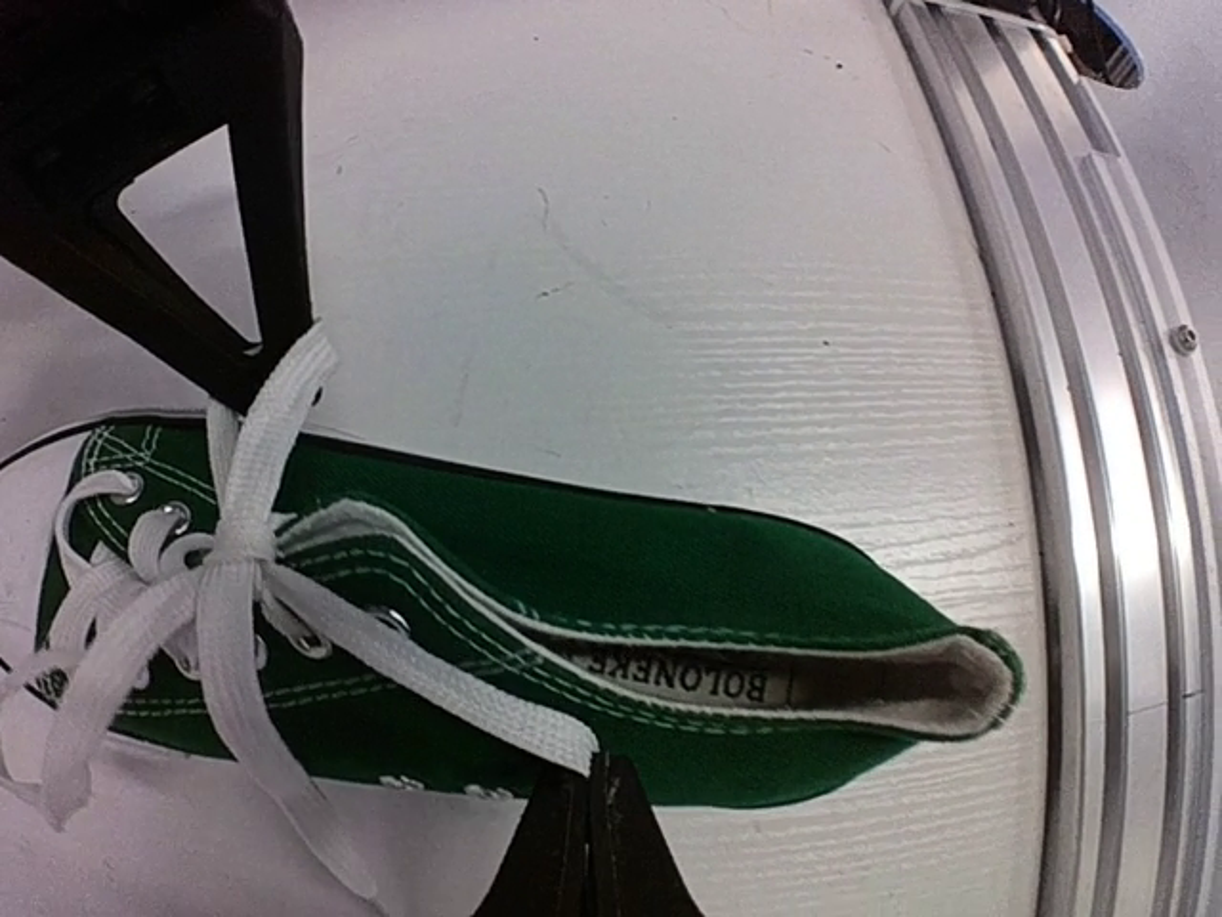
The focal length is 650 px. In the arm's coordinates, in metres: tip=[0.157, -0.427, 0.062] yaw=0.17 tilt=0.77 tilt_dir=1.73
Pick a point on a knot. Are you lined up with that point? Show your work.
Knot: pixel (239, 543)
Spot straight below the gripper: (594, 733)
Offset right in the image: about -0.060 m
Offset up in the image: about 0.035 m
Image right, in the arm's axes = (cos(yaw), sin(yaw)) = (cos(0.17), sin(0.17)) = (0.986, 0.169)
Image up, in the arm's axes = (-sin(yaw), cos(yaw)) = (-0.169, 0.986)
Move = offset right * image right + offset up * image up = -0.060 * (0.986, 0.169) + 0.035 * (-0.169, 0.986) = (-0.065, 0.024) m
New position = tip + move = (0.157, -0.427) + (-0.065, 0.024) = (0.092, -0.403) m
Length of the move = sqrt((-0.065)^2 + 0.024^2) = 0.069 m
Lined up (within 0.02 m)? 0.069 >= 0.02, so no
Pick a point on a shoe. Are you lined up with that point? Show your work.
Shoe: pixel (325, 606)
Spot straight below the gripper: (594, 733)
Offset right in the image: about -0.044 m
Offset up in the image: about 0.026 m
Image right, in the arm's axes = (cos(yaw), sin(yaw)) = (cos(0.17), sin(0.17)) = (0.986, 0.169)
Image up, in the arm's axes = (-sin(yaw), cos(yaw)) = (-0.169, 0.986)
Move = offset right * image right + offset up * image up = -0.044 * (0.986, 0.169) + 0.026 * (-0.169, 0.986) = (-0.048, 0.018) m
New position = tip + move = (0.157, -0.427) + (-0.048, 0.018) = (0.109, -0.409) m
Length of the move = sqrt((-0.048)^2 + 0.018^2) = 0.051 m
Lined up (within 0.02 m)? 0.051 >= 0.02, so no
